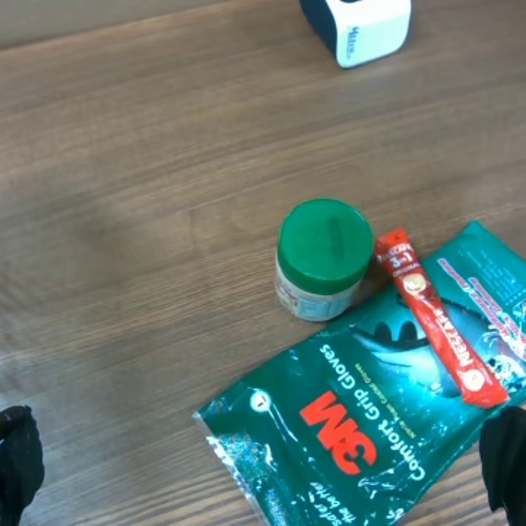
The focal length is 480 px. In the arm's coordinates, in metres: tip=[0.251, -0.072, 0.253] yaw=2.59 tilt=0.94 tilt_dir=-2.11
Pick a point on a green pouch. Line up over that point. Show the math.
Green pouch: at (344, 424)
Where the gripper would land: (269, 487)
Offset right in the image ≈ 0.053 m
Offset up in the image ≈ 0.041 m
Image right, in the arm's axes = (cos(yaw), sin(yaw)) = (cos(2.59), sin(2.59)) = (-0.852, 0.524)
Image up, in the arm's axes = (-sin(yaw), cos(yaw)) = (-0.524, -0.852)
Move = offset right × image right + offset up × image up = 0.053 × (-0.852, 0.524) + 0.041 × (-0.524, -0.852) = (-0.067, -0.007) m
Target = tip + move = (0.251, -0.072) + (-0.067, -0.007) = (0.184, -0.079) m
Distance to move = √((-0.067)² + (-0.007)²) = 0.067 m
Lined up before moving (within 0.02 m)? 0.067 ≥ 0.02, so no
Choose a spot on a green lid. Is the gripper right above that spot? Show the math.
Green lid: at (323, 246)
Where the gripper would land: (269, 487)
Offset right in the image ≈ 0.036 m
Offset up in the image ≈ 0.148 m
Image right, in the arm's axes = (cos(yaw), sin(yaw)) = (cos(2.59), sin(2.59)) = (-0.852, 0.524)
Image up, in the arm's axes = (-sin(yaw), cos(yaw)) = (-0.524, -0.852)
Move = offset right × image right + offset up × image up = 0.036 × (-0.852, 0.524) + 0.148 × (-0.524, -0.852) = (-0.108, -0.107) m
Target = tip + move = (0.251, -0.072) + (-0.108, -0.107) = (0.143, -0.179) m
Distance to move = √((-0.108)² + (-0.107)²) = 0.152 m
Lined up (within 0.02 m)? 0.152 ≥ 0.02, so no
